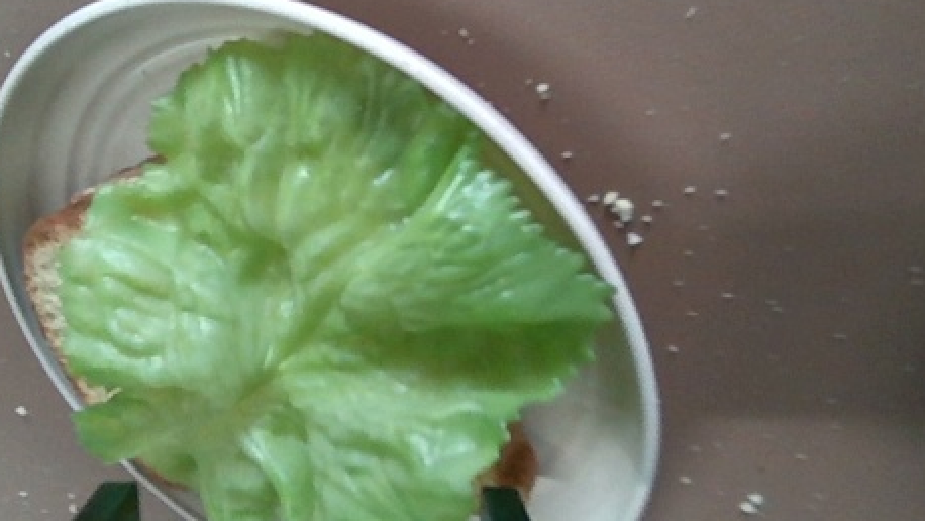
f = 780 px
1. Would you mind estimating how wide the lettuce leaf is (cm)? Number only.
11.1
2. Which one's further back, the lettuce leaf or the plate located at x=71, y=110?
plate
